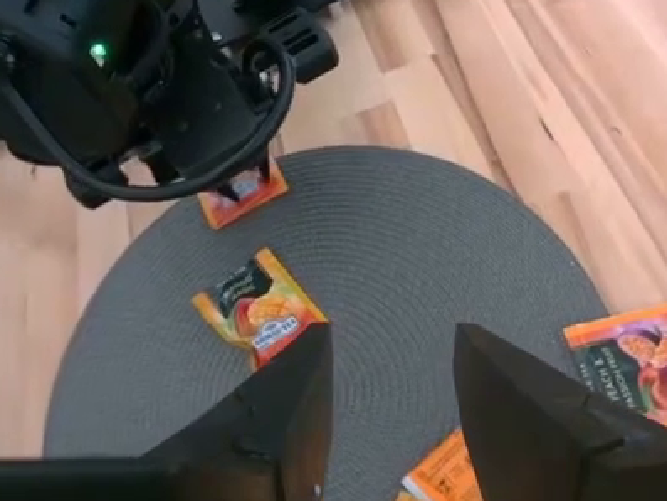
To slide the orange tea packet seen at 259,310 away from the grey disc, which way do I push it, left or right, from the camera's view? Left
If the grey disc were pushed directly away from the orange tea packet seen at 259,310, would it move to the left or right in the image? Right
